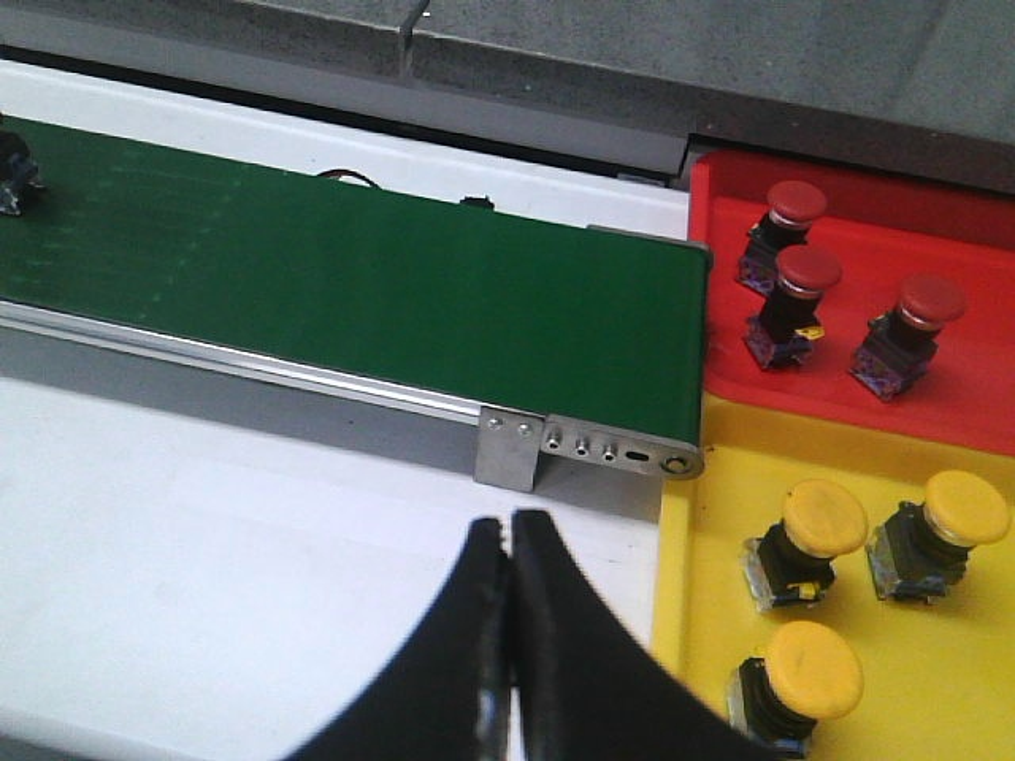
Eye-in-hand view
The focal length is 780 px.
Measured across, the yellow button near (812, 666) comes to 3.6 centimeters.
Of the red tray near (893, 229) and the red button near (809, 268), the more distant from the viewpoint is the red tray.
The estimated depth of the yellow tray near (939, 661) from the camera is 39.1 centimeters.
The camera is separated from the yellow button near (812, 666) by 30.9 centimeters.
